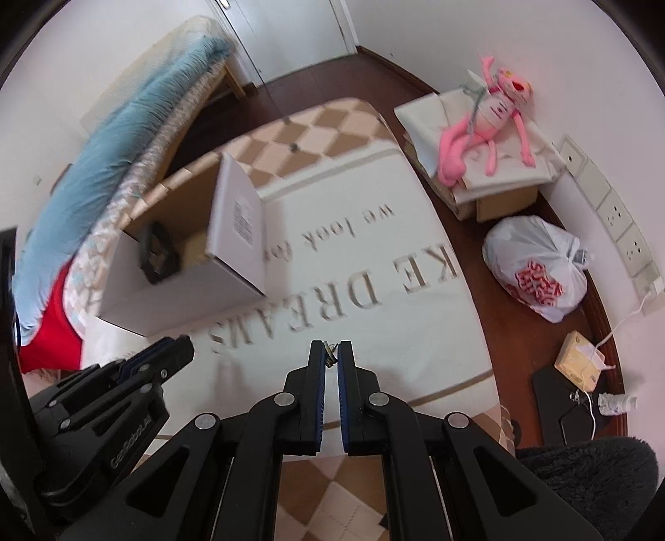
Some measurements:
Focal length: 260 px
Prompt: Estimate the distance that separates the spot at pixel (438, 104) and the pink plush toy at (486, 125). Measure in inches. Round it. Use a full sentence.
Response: distance from the spot at pixel (438, 104) to the pink plush toy at (486, 125) is roughly 7 inches

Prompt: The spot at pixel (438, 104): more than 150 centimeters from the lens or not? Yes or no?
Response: No.

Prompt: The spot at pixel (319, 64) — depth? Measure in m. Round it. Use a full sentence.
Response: The camera is separated from the spot at pixel (319, 64) by 1.60 meters.

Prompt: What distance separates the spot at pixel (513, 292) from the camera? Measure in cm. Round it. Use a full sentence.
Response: In camera coordinates, the spot at pixel (513, 292) has a depth of 48 centimeters.

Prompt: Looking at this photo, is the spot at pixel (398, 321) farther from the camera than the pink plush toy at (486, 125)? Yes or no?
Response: No.

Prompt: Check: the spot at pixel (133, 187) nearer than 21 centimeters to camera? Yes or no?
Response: No.

